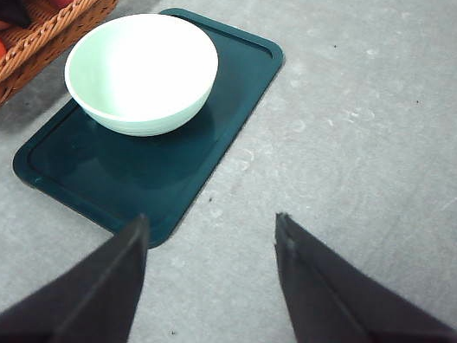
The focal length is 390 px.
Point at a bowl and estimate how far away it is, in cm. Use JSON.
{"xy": [139, 74], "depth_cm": 39.5}
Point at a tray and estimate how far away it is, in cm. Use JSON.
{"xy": [107, 174], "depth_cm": 35.0}
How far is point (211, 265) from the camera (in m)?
0.308
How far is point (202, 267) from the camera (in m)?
0.307
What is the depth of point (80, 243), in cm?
31.7
